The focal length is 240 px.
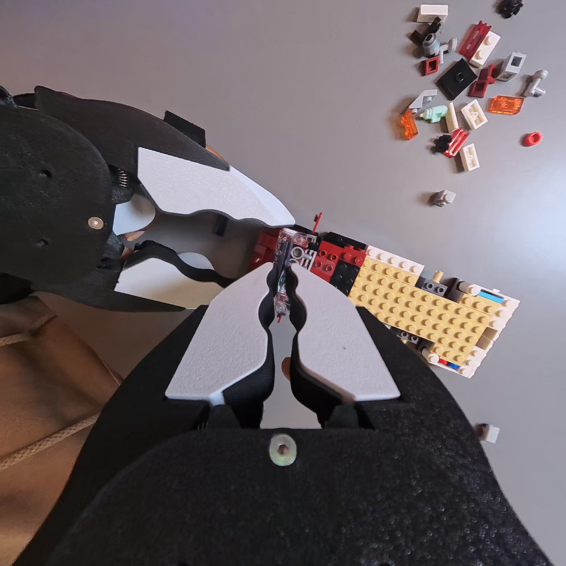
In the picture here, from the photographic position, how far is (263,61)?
16.7cm

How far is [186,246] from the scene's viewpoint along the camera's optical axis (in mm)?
204

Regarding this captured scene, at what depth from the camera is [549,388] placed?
7.39 inches

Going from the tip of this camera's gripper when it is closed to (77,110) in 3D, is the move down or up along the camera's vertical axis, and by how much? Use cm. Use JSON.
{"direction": "up", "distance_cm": 5.9}

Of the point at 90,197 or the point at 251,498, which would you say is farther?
the point at 90,197

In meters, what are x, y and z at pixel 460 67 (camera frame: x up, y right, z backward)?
(0.136, 0.113, -0.150)

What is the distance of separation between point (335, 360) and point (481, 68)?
211 millimetres

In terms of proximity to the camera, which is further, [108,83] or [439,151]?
[108,83]

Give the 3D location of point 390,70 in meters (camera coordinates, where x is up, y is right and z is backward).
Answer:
(0.142, 0.072, -0.159)

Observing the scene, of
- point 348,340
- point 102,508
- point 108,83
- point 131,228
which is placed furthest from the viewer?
point 108,83

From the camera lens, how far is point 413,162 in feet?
0.55

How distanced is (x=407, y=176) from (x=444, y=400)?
6.28 inches

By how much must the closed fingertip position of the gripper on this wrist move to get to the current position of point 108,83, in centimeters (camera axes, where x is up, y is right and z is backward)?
(14.6, -13.5, -4.0)

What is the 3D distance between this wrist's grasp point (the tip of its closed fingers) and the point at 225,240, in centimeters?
7.7

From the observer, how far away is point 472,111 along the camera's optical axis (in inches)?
6.12

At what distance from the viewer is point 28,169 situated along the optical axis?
3.61 inches

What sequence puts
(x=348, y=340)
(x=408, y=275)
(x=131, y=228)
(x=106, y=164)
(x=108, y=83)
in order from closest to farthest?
1. (x=348, y=340)
2. (x=106, y=164)
3. (x=131, y=228)
4. (x=408, y=275)
5. (x=108, y=83)

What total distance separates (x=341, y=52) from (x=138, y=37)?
0.15 m

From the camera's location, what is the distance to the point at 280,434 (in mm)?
52

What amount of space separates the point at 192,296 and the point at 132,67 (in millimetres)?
183

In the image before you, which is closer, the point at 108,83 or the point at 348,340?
the point at 348,340

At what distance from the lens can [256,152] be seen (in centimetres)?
18.1

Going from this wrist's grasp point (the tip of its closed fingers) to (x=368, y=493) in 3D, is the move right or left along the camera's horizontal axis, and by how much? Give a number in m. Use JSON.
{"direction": "right", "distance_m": 0.016}

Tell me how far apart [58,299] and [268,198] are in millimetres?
237

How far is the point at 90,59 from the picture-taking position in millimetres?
182

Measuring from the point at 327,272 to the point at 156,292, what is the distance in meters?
0.11

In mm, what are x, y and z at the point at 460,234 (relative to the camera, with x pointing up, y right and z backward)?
(35, 130, -174)
